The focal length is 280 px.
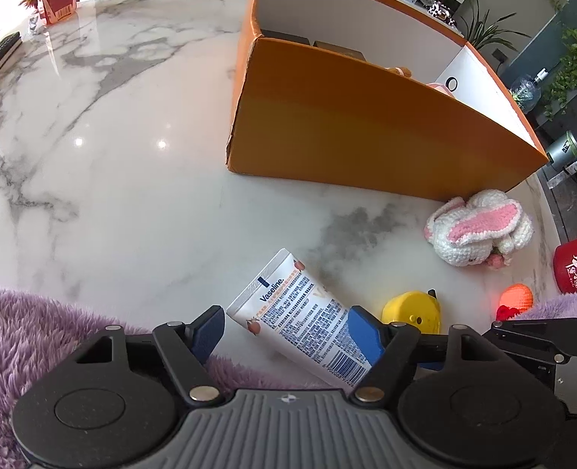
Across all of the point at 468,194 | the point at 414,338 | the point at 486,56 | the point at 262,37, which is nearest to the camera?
the point at 414,338

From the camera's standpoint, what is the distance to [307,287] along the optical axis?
159 millimetres

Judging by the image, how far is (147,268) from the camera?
0.554ft

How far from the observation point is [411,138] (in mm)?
178

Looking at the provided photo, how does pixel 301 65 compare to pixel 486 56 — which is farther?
pixel 486 56

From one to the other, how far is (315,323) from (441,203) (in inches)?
8.20

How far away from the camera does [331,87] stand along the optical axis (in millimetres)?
139

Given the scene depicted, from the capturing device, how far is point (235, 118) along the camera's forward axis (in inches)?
6.30

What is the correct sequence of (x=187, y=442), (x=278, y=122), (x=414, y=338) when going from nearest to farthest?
(x=187, y=442)
(x=414, y=338)
(x=278, y=122)

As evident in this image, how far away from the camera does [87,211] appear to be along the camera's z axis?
6.67 inches

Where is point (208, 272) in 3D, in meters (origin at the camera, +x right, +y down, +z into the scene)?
(-0.053, 0.025, 0.180)

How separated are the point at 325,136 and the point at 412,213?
12.8 cm

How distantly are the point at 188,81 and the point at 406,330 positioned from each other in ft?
0.927

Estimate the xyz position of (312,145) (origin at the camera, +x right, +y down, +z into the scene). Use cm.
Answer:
(1.7, -6.1, 18.6)

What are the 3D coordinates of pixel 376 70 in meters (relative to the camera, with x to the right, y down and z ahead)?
(0.047, -0.088, 0.127)

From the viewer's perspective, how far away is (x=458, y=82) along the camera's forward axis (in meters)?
0.307

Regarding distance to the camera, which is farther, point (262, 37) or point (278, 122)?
point (278, 122)

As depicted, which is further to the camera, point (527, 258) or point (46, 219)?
point (527, 258)

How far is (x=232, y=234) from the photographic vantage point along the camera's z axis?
0.195 meters

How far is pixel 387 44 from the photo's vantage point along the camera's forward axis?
297mm

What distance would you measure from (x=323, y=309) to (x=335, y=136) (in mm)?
110

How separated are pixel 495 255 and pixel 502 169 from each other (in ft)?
0.274

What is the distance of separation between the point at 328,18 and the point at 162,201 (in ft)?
0.934
